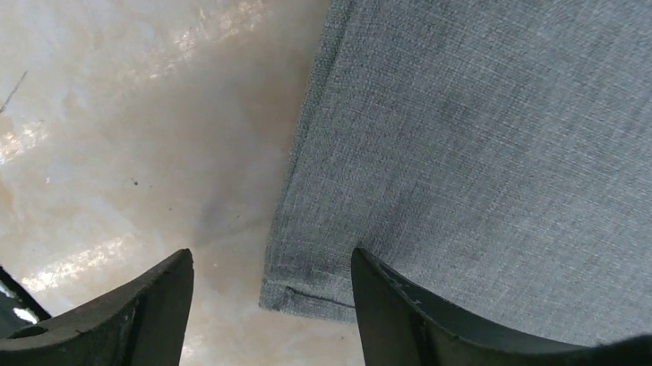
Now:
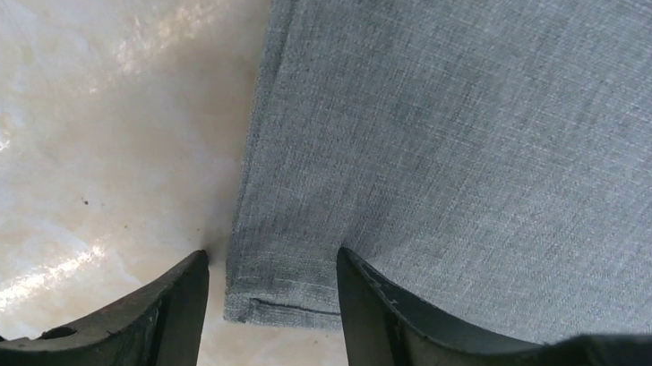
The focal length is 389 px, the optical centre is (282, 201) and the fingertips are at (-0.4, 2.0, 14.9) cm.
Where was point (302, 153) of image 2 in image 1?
[349, 146]
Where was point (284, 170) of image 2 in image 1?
[330, 162]
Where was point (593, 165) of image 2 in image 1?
[639, 175]
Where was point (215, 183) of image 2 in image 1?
[261, 171]
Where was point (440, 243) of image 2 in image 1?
[477, 245]
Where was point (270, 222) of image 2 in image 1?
[312, 213]
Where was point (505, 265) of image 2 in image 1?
[543, 273]
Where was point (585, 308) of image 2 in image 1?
[624, 324]
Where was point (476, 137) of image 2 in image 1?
[521, 140]
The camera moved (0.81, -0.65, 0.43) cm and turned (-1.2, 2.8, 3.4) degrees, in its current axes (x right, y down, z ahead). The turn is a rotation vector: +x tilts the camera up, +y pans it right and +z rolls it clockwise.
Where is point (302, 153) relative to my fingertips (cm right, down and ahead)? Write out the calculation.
In image 1: (349, 146)
Lens distortion: small
Corrected for the turn = (349, 146) rotated by (1.2, -2.8, -3.4) degrees = (326, 135)
Shift in x = 326 − 302 = 24 px
Pixels from centre = 326 − 282 = 44 px
Depth = (focal length × move right − pixels from centre × move ahead) ÷ shift = (389 × 0.81 − 44 × 0.43) ÷ 24 = (315.09 − 18.92) ÷ 24 = 296.17 ÷ 24 = 12.3 cm
Right of the camera = (x − centre x) × depth ÷ focal length = (302 − 282) × 12.3 ÷ 389 = 0.6 cm
Down from the camera = (y − centre y) × depth ÷ focal length = (153 − 201) × 12.3 ÷ 389 = -1.5 cm
From the fingertips = (right, down, depth) − fingertips = (0.6, -1.5, 12.3) − (-0.4, 2.0, 14.9) = (1.0, -3.5, -2.6) cm
Would closing now pinch that exact spot? no
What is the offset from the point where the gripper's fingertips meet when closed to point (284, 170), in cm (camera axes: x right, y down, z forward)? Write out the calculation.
In image 1: (330, 162)
Lens distortion: small
Corrected for the turn = (330, 162) rotated by (1.2, -2.8, -3.4) degrees = (308, 152)
Shift in x = 308 − 284 = 24 px
Pixels from centre = 308 − 282 = 26 px
Depth = (focal length × move right − pixels from centre × move ahead) ÷ shift = (389 × 0.81 − 26 × 0.43) ÷ 24 = (315.09 − 11.18) ÷ 24 = 303.91 ÷ 24 = 12.7 cm
Right of the camera = (x − centre x) × depth ÷ focal length = (284 − 282) × 12.7 ÷ 389 = 0.1 cm
Down from the camera = (y − centre y) × depth ÷ focal length = (170 − 201) × 12.7 ÷ 389 = -1.0 cm
From the fingertips = (right, down, depth) − fingertips = (0.1, -1.0, 12.7) − (-0.4, 2.0, 14.9) = (0.5, -3.0, -2.2) cm
Would closing now pinch that exact spot? no
